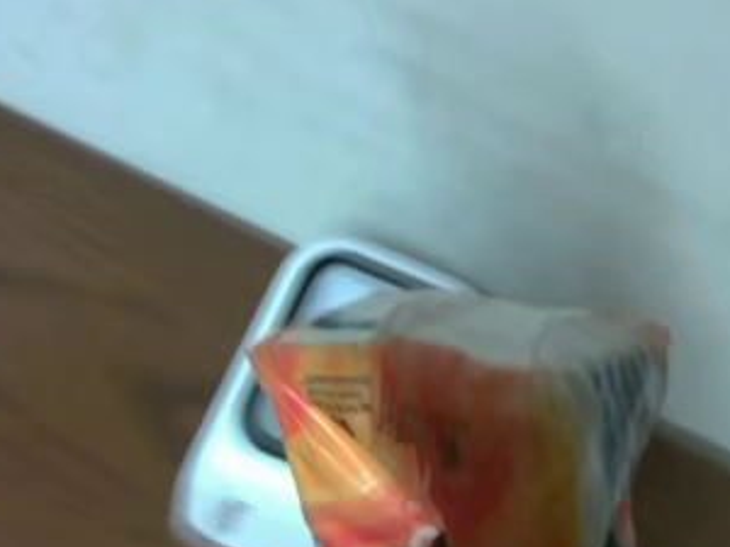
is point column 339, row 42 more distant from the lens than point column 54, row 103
no
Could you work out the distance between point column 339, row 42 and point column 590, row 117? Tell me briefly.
roughly 9.6 cm
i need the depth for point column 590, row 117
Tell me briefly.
Around 27.1 cm.
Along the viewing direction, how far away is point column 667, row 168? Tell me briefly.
I'd say 27.1 cm.
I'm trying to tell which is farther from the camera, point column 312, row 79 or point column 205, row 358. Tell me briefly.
That would be point column 205, row 358.
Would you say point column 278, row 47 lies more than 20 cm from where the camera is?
yes
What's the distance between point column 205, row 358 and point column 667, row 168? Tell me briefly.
approx 23.2 cm
